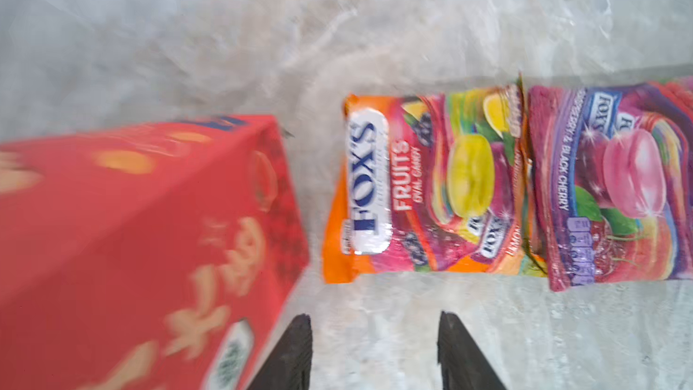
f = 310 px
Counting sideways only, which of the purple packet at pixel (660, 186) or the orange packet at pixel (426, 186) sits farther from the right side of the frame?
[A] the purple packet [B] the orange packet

B

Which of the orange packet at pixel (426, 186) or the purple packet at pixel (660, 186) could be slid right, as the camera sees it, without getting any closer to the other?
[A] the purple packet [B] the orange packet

A

